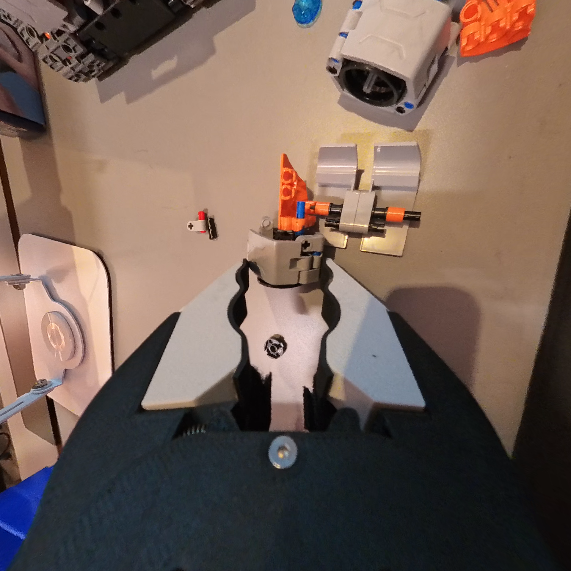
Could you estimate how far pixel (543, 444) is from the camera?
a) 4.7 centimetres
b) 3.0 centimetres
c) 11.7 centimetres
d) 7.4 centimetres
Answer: c
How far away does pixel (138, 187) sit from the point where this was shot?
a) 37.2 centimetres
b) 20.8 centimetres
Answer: b
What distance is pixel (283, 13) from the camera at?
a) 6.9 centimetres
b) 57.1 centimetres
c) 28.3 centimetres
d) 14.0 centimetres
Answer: d
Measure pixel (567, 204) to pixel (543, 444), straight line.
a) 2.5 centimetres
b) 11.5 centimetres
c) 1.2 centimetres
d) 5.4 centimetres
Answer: b
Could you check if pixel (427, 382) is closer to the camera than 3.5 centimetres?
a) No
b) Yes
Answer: a
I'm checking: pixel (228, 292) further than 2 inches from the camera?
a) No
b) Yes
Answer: b
